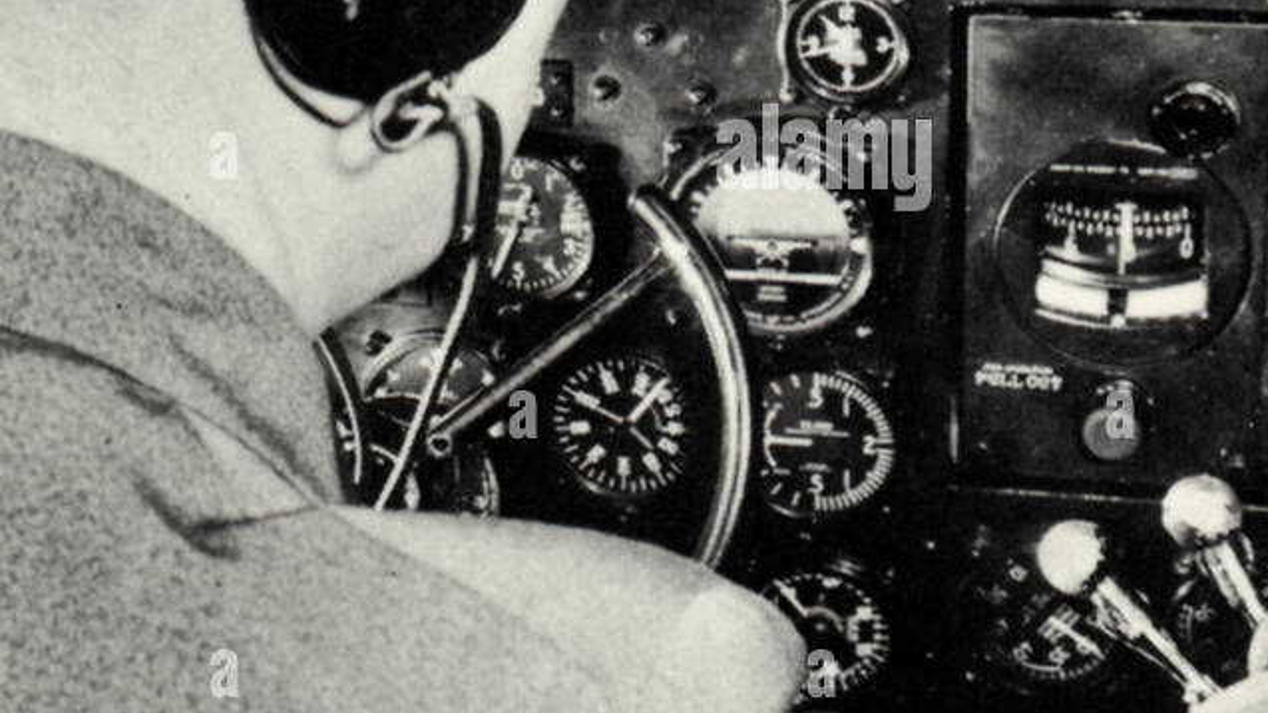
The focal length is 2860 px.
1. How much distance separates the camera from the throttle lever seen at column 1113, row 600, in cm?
114.1 centimetres from the camera.
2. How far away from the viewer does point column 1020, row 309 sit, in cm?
Roughly 116.6 centimetres from the viewpoint.
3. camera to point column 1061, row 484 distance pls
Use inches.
That's 46.5 inches.
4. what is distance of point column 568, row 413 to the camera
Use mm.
Estimated at 1227 millimetres.
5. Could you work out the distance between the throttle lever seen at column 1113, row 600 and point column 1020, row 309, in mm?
Close to 124 millimetres.
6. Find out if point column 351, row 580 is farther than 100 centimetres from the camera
no
